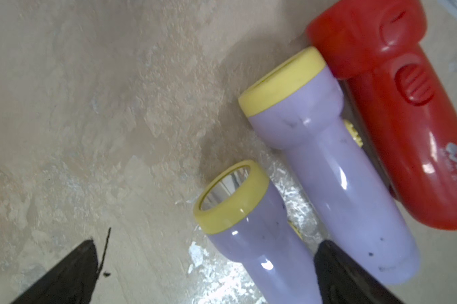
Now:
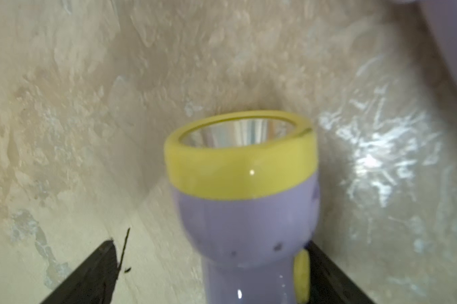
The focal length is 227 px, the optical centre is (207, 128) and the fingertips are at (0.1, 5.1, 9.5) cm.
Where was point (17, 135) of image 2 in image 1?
[39, 200]
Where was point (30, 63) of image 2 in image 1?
[59, 145]
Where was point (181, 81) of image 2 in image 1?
[178, 158]
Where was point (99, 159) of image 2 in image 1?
[113, 214]
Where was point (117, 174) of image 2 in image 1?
[128, 224]
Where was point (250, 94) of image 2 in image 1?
[222, 165]
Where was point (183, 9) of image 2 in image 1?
[180, 116]
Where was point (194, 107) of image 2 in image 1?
[187, 175]
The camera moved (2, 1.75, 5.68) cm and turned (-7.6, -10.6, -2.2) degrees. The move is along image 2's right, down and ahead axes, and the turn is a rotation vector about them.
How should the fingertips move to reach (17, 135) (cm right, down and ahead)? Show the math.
Match in image 1: (39, 200)
Lens distortion: small
Without the rotation = (39, 200) rotated by (7.6, 10.6, 2.2) degrees = (99, 157)
Disparity in x = 99 − 17 = 82 px
Pixels from centre = 99 − 207 = -108 px
Depth = (focal length × move right − pixels from centre × move ahead) / disparity = (227 × 2 − (-108) × 5.68) / 82 = (454 − (-613.44)) / 82 = 1067.44 / 82 = 13.0 cm
Right of the camera = (x − centre x) × depth / focal length = (17 − 207) × 13.0 / 227 = -10.9 cm
Down from the camera = (y − centre y) × depth / focal length = (135 − 128) × 13.0 / 227 = 0.4 cm
From the fingertips = (right, down, depth) − fingertips = (-10.9, 0.4, 13.0) − (0.1, 5.1, 9.5) = (-11.0, -4.7, 3.5) cm
Between the fingers? no
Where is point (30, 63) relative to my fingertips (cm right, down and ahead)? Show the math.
Match in image 1: (59, 145)
Lens distortion: small
Without the rotation = (59, 145) rotated by (7.6, 10.6, 2.2) degrees = (113, 110)
Disparity in x = 113 − 30 = 83 px
Pixels from centre = 113 − 207 = -94 px
Depth = (focal length × move right − pixels from centre × move ahead) / disparity = (227 × 2 − (-94) × 5.68) / 83 = (454 − (-533.92)) / 83 = 987.92 / 83 = 11.9 cm
Right of the camera ≈ -9.4 cm
Down from the camera ≈ -3.2 cm
From the fingertips = (right, down, depth) − fingertips = (-9.4, -3.2, 11.9) − (0.1, 5.1, 9.5) = (-9.5, -8.3, 2.4) cm
Between the fingers? no
